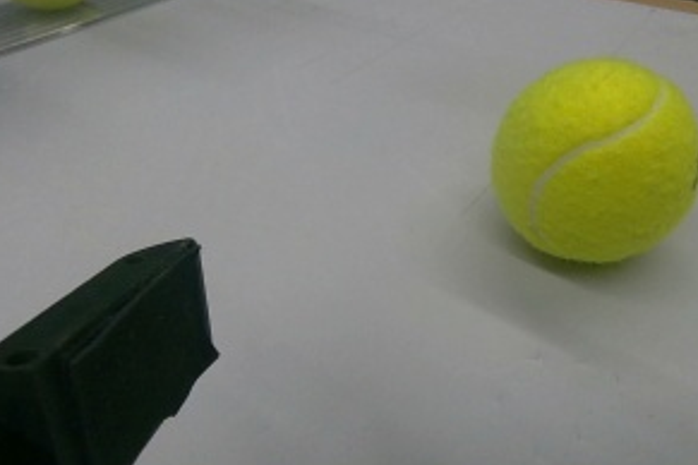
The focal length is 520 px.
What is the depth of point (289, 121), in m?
0.261
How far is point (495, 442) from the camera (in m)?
0.137
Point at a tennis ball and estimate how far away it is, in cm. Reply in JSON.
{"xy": [598, 140], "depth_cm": 14.2}
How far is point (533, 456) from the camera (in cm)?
13.4
